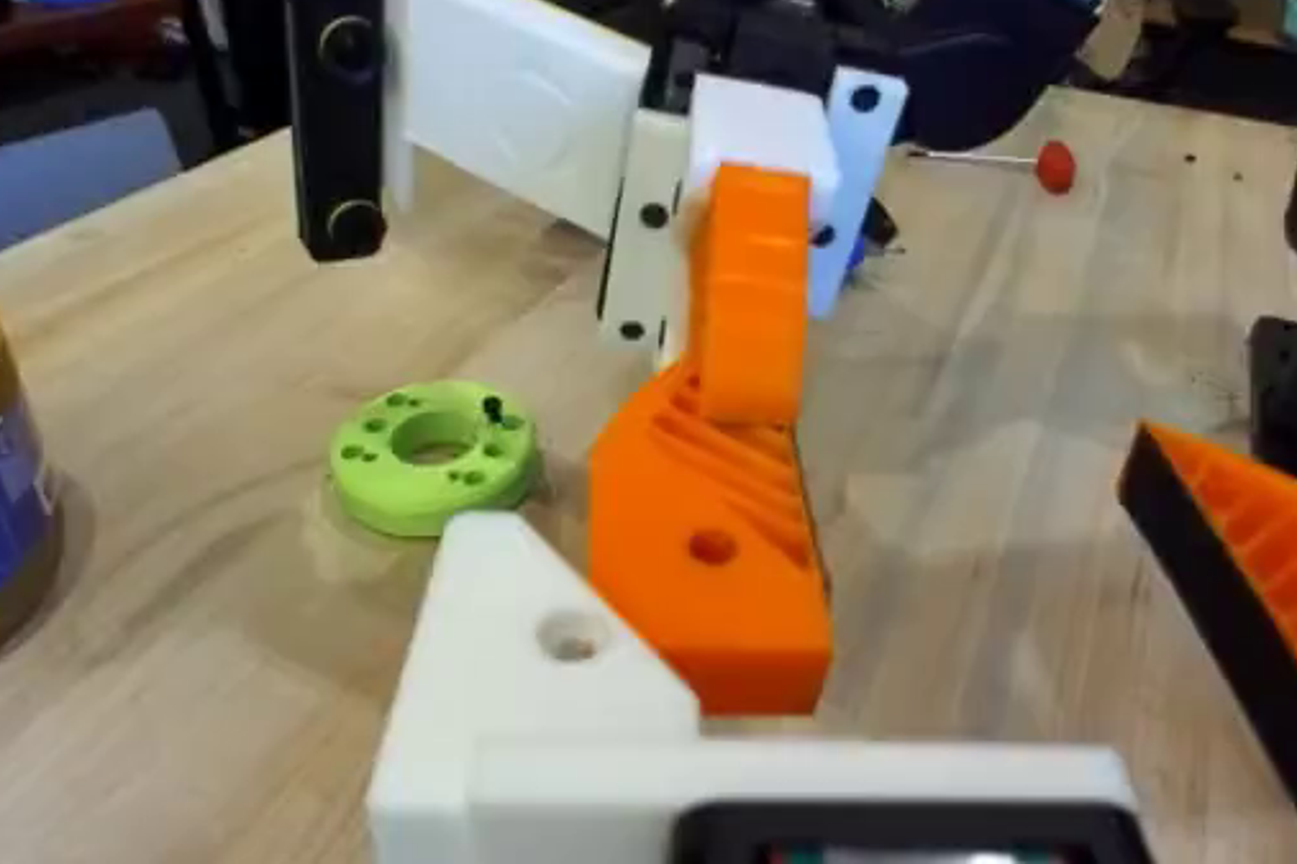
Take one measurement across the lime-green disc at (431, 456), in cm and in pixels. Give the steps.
True size ≈ 8.7 cm
Edges: (336, 493), (530, 420)
Size in pixels = √((530 - 336)² + (493 - 420)²) = 207 px
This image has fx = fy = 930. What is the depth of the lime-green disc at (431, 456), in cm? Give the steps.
Depth = focal length × true size / size in pixels = 930 × 8.7 / 207 = 39.1 cm
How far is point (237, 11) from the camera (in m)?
2.35
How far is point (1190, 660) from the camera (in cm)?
35.4
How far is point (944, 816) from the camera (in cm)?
11.5
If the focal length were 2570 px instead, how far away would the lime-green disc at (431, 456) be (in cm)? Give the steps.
Depth = focal length × true size / size in pixels = 2570 × 8.7 / 207 = 108.0 cm
